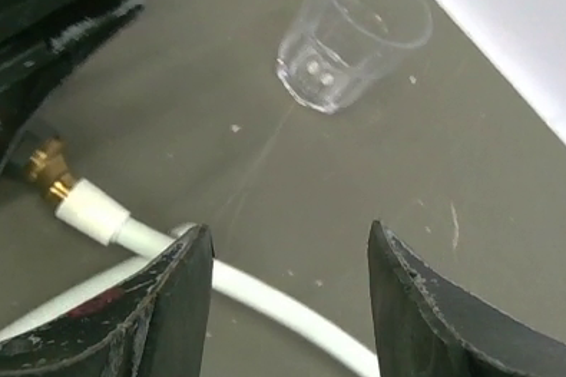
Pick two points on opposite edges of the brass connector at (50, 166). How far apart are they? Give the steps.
Physical size: about 2.4 cm
Opposite edges: (36, 151), (70, 188)
Size in the image = sqrt((70 - 36)^2 + (188 - 151)^2) = 50 px
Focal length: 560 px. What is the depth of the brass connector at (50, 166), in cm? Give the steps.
Depth = focal length * physical size / size in the image = 560 * 2.4 / 50 = 26.9 cm
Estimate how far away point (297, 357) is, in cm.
31.2
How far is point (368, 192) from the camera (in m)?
0.40
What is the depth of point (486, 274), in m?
0.41
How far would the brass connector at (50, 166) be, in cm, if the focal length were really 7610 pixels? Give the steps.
Depth = focal length * physical size / size in the image = 7610 * 2.4 / 50 = 365.3 cm
